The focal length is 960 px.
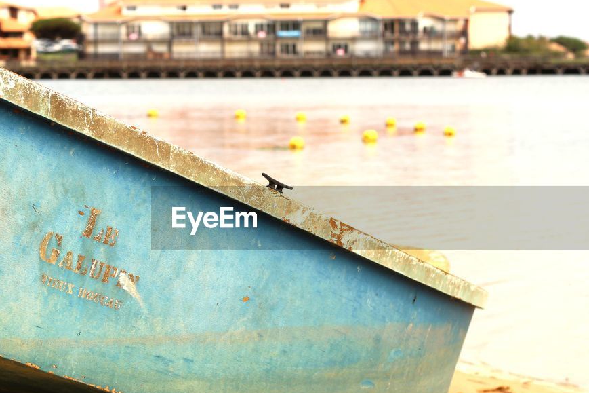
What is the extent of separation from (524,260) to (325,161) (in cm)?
1118

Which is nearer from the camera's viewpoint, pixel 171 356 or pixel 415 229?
pixel 171 356

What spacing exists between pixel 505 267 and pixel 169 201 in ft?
20.8

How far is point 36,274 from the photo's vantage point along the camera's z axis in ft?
10.6

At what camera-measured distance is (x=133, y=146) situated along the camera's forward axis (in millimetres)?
3318

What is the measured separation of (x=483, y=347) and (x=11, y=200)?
4.54 metres

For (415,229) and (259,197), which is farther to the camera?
(415,229)

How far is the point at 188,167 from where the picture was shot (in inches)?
135

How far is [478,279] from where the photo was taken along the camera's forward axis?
28.8 feet

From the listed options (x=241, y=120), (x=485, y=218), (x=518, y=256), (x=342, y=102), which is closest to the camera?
(x=518, y=256)

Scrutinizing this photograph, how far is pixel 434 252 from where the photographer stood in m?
5.02

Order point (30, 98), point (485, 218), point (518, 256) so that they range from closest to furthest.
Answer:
point (30, 98)
point (518, 256)
point (485, 218)

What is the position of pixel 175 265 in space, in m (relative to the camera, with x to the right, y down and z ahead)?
(-0.43, 0.25, 3.48)

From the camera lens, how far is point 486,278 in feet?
28.9

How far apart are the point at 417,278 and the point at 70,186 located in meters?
1.54

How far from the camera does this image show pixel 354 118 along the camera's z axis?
35668 millimetres

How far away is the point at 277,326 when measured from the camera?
372 centimetres

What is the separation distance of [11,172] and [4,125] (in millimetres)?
155

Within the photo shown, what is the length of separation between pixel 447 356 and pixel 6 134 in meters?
2.35

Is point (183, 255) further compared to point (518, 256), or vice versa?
point (518, 256)

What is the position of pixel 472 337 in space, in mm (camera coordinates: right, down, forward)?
(1323, 1051, 7170)

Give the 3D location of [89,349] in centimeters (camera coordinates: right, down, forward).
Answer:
(-72, 54, 335)

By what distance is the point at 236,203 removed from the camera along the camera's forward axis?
139 inches
